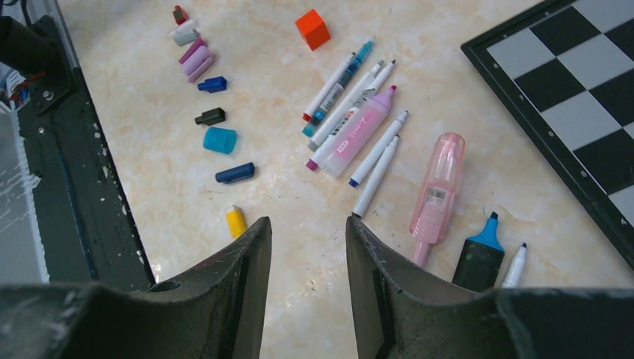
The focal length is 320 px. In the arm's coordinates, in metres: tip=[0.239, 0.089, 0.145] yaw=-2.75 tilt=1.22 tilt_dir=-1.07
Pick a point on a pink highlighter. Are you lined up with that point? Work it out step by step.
Pink highlighter: pixel (437, 191)
Going straight down, the gripper lands at: (357, 257)
Gap right in the picture ≈ 0.068 m
Gap up in the picture ≈ 0.047 m
Picture right, in the arm's axes = (cos(yaw), sin(yaw)) = (cos(-2.75), sin(-2.75)) = (-0.924, -0.382)
Picture up, in the arm's axes = (-sin(yaw), cos(yaw)) = (0.382, -0.924)
Move = gap right * picture right + gap up * picture up = 0.068 * (-0.924, -0.382) + 0.047 * (0.382, -0.924) = (-0.045, -0.069) m
Goal = tip + move = (0.239, 0.089) + (-0.045, -0.069) = (0.194, 0.020) m
Distance to move = sqrt((-0.045)^2 + (-0.069)^2) = 0.082 m
Lined up (within 0.02 m)? 0.082 >= 0.02, so no
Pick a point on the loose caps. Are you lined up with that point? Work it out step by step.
Loose caps: pixel (212, 84)
Going straight down, the gripper lands at: (357, 257)
Gap right in the picture ≈ -0.155 m
Gap up in the picture ≈ 0.197 m
Picture right, in the arm's axes = (cos(yaw), sin(yaw)) = (cos(-2.75), sin(-2.75)) = (-0.924, -0.382)
Picture up, in the arm's axes = (-sin(yaw), cos(yaw)) = (0.382, -0.924)
Move = gap right * picture right + gap up * picture up = -0.155 * (-0.924, -0.382) + 0.197 * (0.382, -0.924) = (0.218, -0.123) m
Goal = tip + move = (0.239, 0.089) + (0.218, -0.123) = (0.457, -0.034) m
Distance to move = sqrt(0.218^2 + (-0.123)^2) = 0.250 m
Lined up (within 0.02 m)? 0.250 >= 0.02, so no
